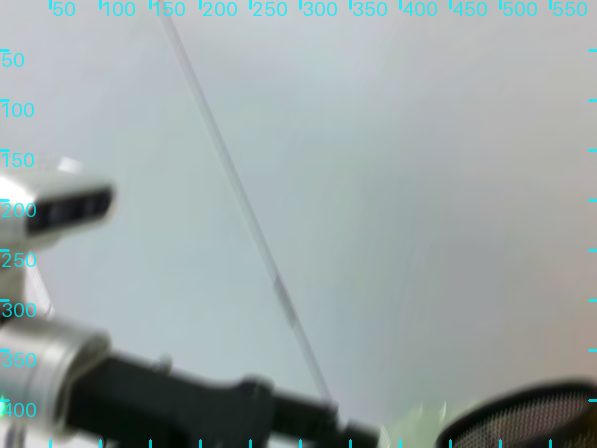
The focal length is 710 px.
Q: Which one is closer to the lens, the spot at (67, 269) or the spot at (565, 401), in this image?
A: The spot at (565, 401).
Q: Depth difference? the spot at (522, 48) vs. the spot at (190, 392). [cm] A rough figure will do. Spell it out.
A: Twelve centimetres.
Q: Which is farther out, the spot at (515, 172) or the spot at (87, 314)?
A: The spot at (87, 314).
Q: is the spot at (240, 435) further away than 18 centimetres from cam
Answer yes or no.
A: Yes.
